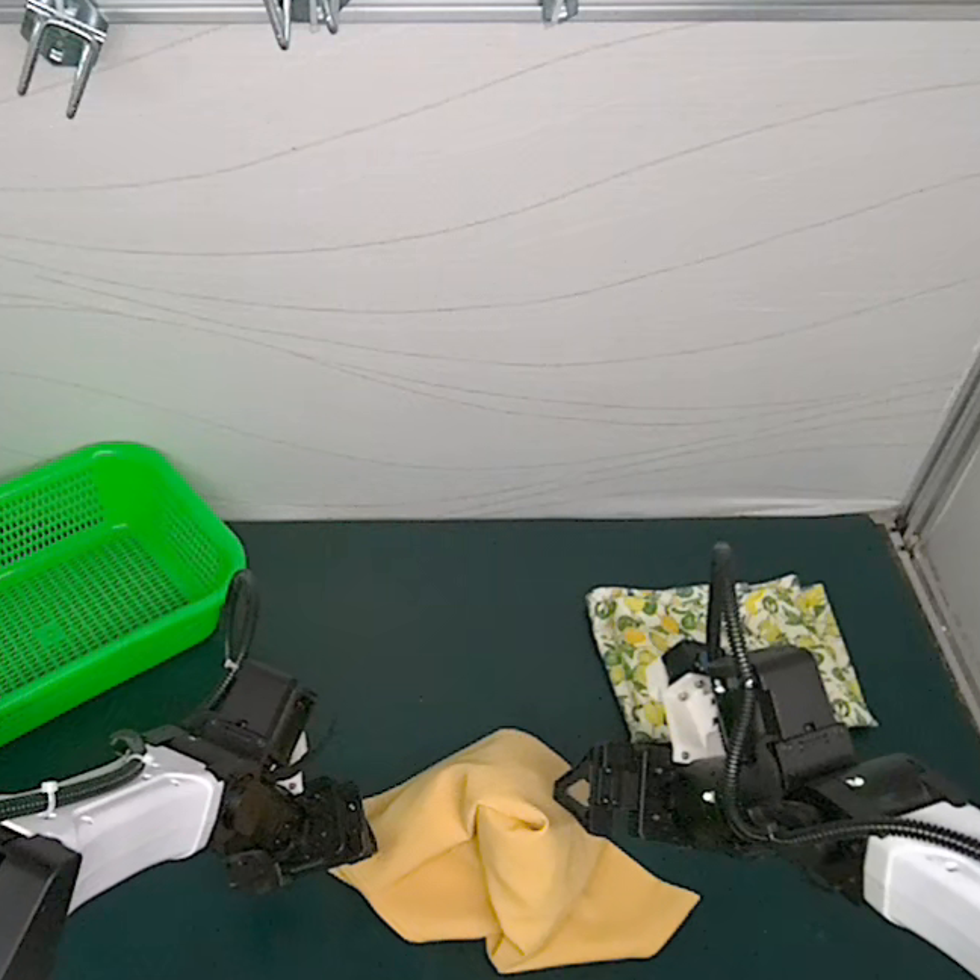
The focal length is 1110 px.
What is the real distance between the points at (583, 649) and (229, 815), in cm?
53.8
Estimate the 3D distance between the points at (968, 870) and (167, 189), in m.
0.802
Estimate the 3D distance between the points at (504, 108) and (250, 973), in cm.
74.2
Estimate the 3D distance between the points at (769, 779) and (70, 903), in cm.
41.2
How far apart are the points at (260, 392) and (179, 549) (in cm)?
18.5
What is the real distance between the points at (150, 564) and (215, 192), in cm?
40.4
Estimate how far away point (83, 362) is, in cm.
110.0
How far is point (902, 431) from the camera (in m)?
1.190
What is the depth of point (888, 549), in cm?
124.4
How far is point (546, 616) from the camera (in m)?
1.160
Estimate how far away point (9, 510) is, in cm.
115.3
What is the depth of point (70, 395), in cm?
112.7
